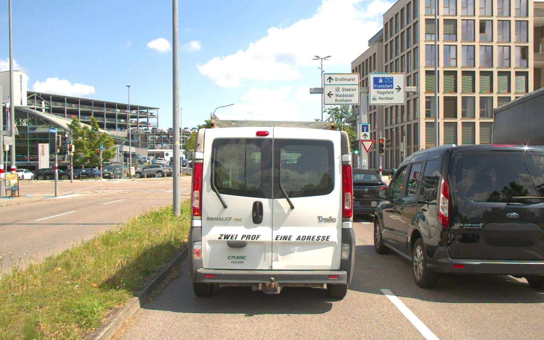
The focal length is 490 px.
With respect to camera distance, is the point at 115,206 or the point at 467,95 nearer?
the point at 115,206

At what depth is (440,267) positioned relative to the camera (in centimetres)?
595

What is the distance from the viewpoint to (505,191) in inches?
243

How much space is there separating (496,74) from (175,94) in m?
69.0

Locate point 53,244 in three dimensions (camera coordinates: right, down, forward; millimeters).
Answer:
(-4450, 1432, 10106)

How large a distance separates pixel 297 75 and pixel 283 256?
24011 millimetres

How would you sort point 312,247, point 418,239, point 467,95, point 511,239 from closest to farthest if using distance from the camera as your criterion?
point 312,247 → point 511,239 → point 418,239 → point 467,95

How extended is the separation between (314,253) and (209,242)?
1121 mm

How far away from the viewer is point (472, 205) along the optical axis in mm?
5771

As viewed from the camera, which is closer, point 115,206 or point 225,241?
point 225,241

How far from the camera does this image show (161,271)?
6.76 meters

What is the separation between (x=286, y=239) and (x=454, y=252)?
2064 millimetres

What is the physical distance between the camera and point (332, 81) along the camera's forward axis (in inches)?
1119

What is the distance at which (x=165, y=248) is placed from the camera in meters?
8.03

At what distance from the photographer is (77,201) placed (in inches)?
925

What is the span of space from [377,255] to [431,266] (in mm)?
2637

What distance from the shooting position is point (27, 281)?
5.91 meters

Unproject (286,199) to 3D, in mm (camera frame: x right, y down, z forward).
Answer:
(155, 292, 5187)

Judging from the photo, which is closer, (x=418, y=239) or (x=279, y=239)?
(x=279, y=239)

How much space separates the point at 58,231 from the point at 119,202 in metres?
10.0

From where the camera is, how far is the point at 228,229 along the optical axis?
5229 millimetres

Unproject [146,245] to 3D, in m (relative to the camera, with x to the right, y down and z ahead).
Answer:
(-2.00, 1.15, 7.88)

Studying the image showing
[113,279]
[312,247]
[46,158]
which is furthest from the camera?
[46,158]
